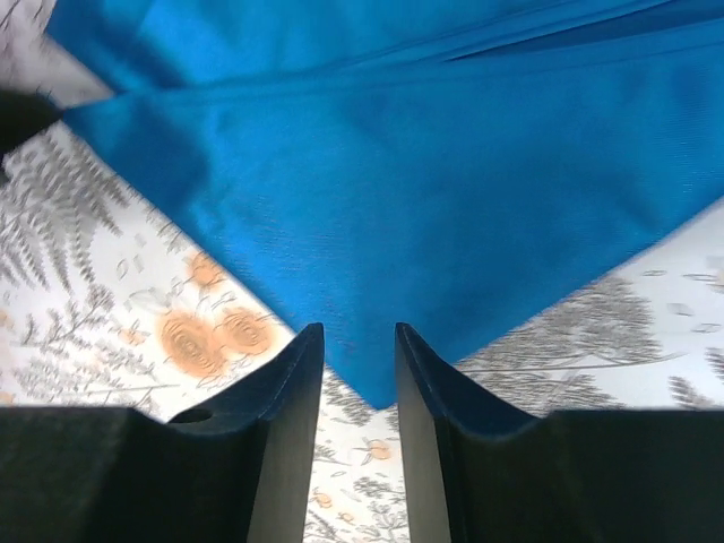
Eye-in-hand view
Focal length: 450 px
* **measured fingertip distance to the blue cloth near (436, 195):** 0.059 m
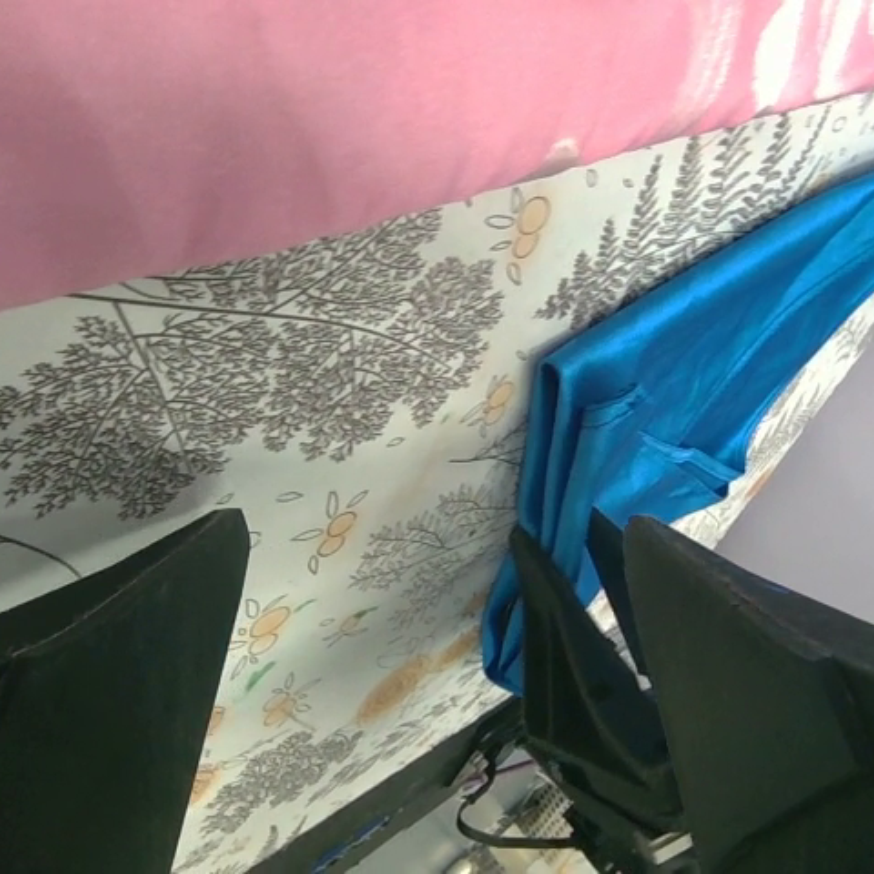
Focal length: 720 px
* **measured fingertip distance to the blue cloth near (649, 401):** 0.145 m
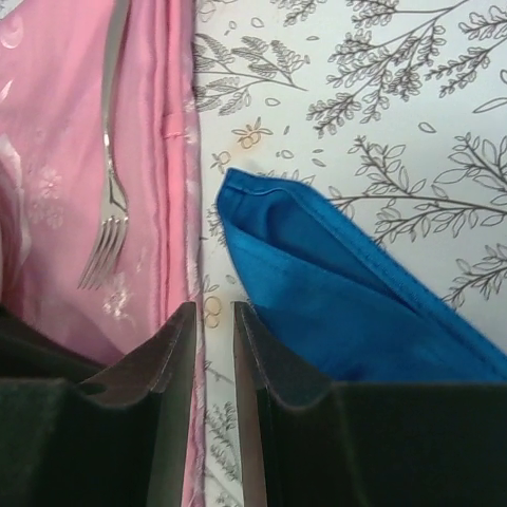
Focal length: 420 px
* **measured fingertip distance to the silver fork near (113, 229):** 0.091 m
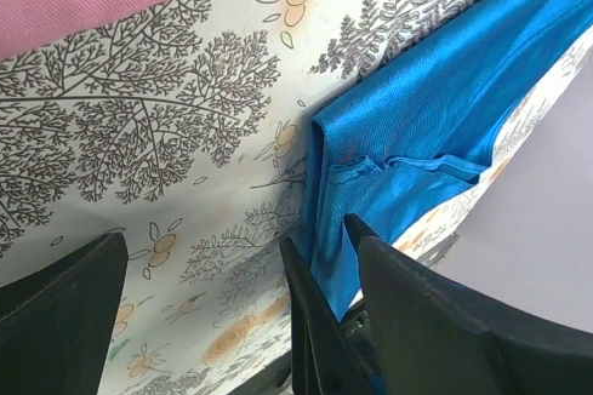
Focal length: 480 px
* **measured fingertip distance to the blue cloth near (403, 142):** 0.138 m
